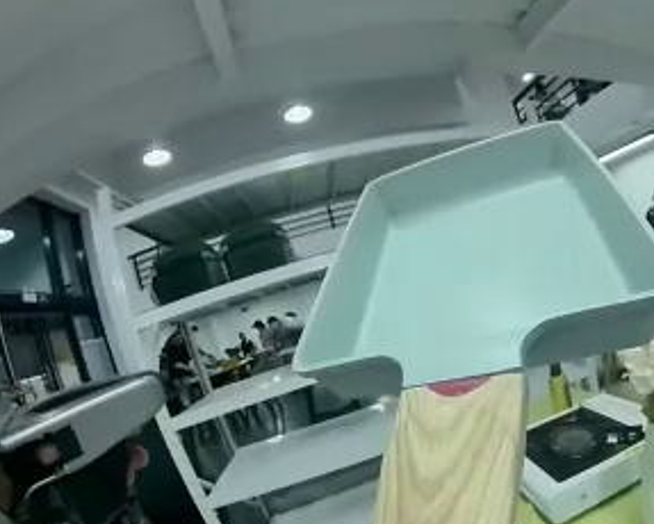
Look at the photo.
The spot at <518, 231> is at a depth of 0.18 metres.
The spot at <167, 472> is at a depth of 1.65 metres.
The spot at <231, 85> is at a depth of 2.21 metres.
